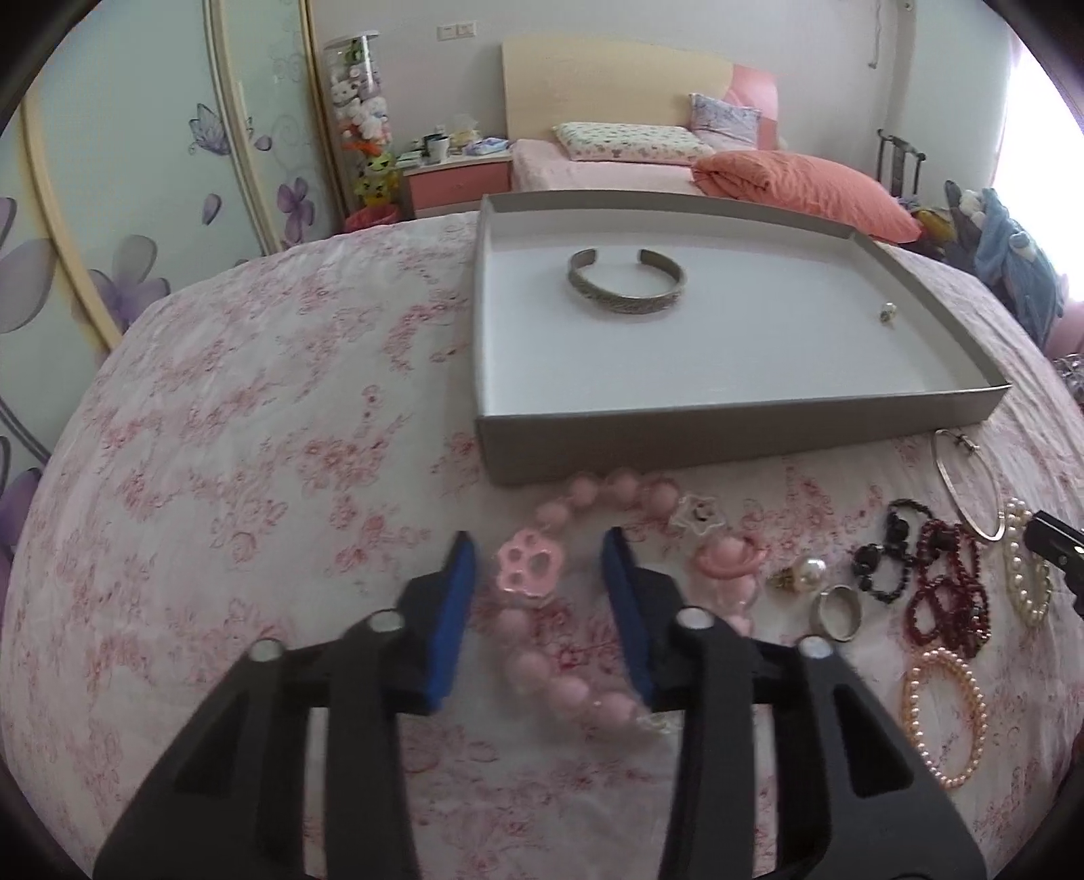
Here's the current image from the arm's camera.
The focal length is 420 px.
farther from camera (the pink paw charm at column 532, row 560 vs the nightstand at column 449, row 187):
the nightstand
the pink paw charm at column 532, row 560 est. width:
0.7 in
